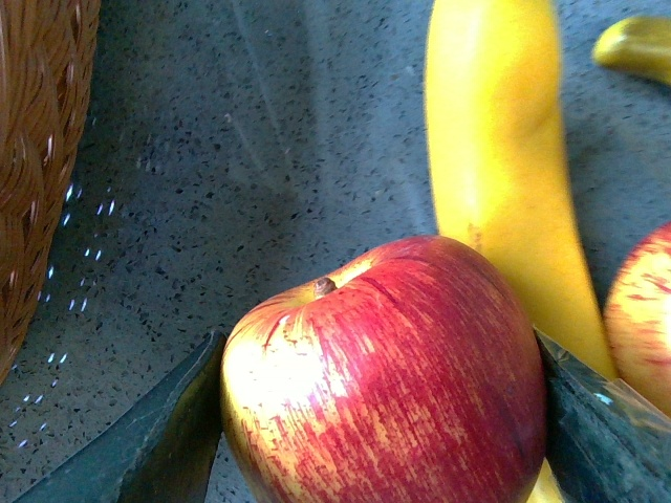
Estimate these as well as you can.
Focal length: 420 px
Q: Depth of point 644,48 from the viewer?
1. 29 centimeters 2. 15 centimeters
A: 2.
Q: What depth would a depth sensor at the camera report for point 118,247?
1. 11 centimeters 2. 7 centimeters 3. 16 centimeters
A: 3.
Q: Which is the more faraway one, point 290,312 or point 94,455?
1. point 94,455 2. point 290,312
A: 2.
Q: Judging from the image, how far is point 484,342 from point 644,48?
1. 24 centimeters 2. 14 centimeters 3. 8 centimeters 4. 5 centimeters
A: 2.
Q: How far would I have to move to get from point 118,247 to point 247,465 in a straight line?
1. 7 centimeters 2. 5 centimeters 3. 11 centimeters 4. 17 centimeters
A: 3.
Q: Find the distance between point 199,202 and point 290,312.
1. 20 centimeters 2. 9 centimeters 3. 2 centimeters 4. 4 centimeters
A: 2.
